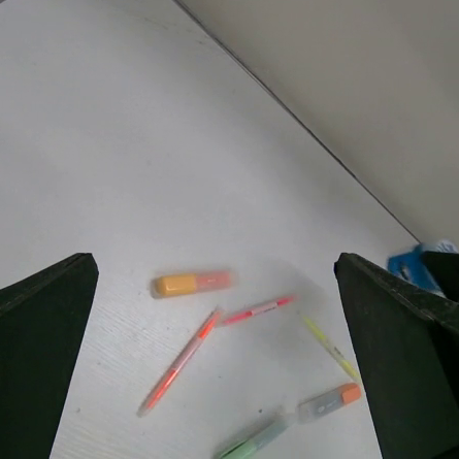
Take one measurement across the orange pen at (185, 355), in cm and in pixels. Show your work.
Real size: about 15.2 cm
Endpoints: (140, 416), (220, 308)
Size in the image = sqrt((220 - 140)^2 + (416 - 308)^2) = 134 px
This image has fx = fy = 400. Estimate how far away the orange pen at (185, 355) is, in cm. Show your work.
Distance = focal length * real size / size in the image = 400 * 15.2 / 134 = 45.4 cm
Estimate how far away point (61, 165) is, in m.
0.45
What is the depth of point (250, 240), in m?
0.58
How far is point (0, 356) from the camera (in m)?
0.09
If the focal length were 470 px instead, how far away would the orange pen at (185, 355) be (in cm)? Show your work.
Distance = focal length * real size / size in the image = 470 * 15.2 / 134 = 53.3 cm
